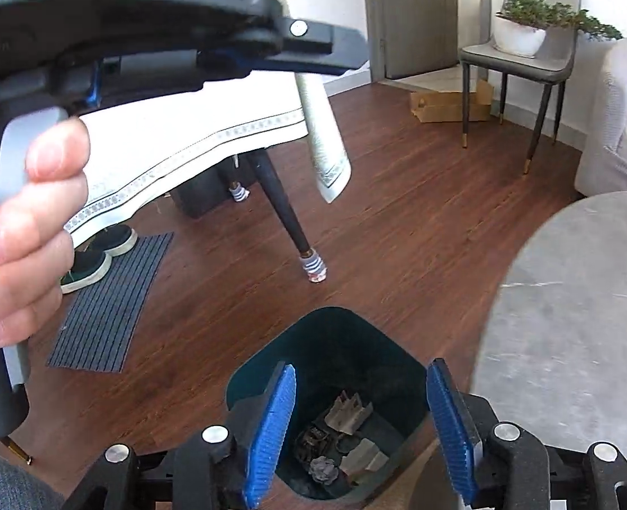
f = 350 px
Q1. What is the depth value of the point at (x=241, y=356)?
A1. Approximately 31.0 inches.

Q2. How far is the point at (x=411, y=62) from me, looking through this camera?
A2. Approximately 85.7 inches.

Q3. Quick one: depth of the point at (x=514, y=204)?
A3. Approximately 39.9 inches.

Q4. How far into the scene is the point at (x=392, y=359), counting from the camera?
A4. Approximately 17.9 inches.

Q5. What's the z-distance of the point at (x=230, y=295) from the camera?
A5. Approximately 36.9 inches.

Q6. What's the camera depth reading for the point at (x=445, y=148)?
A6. Approximately 52.5 inches.

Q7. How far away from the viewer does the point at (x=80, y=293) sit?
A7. Approximately 42.2 inches.

